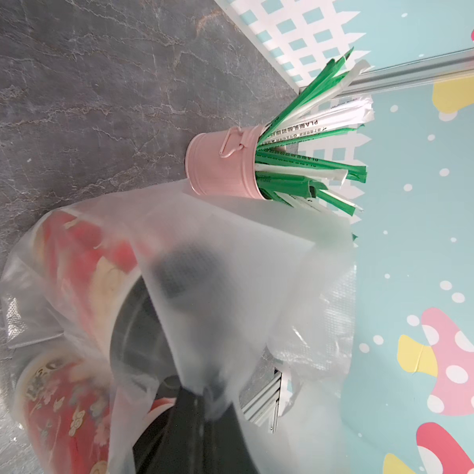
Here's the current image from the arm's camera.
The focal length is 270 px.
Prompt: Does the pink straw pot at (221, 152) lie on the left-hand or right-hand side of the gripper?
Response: right

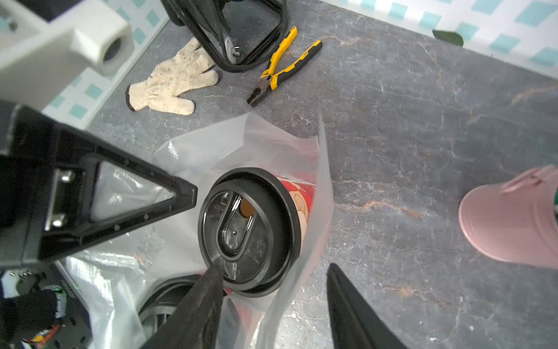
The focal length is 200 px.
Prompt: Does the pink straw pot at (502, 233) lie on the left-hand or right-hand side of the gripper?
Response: right

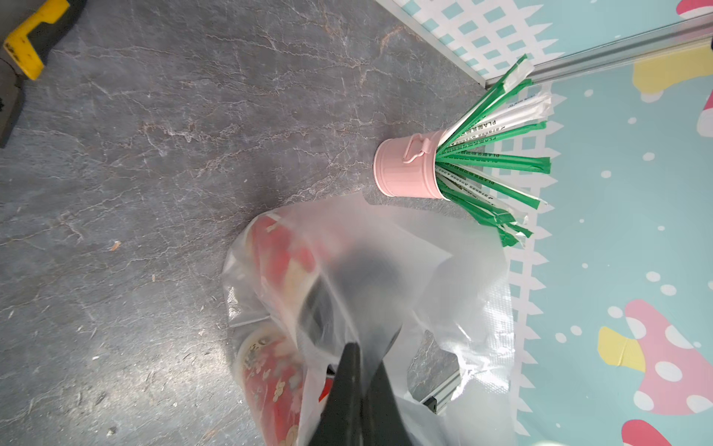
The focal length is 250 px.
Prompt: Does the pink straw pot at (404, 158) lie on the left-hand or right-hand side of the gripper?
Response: right

